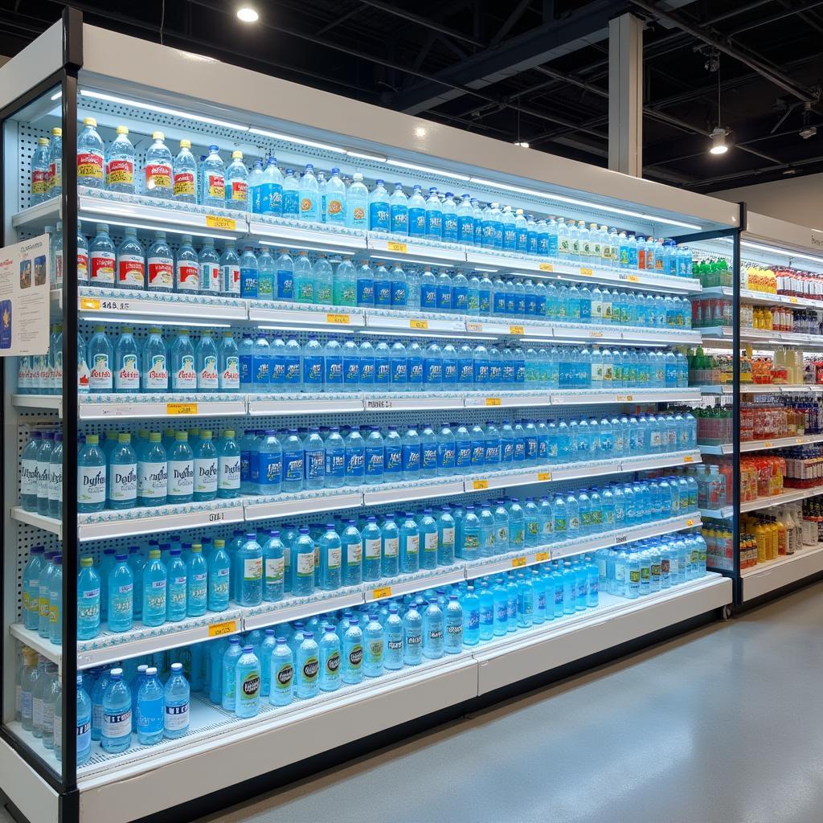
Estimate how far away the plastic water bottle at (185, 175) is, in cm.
279.3
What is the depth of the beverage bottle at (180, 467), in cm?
276.8
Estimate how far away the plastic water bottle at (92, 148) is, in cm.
256.2
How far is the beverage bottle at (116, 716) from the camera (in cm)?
256.8
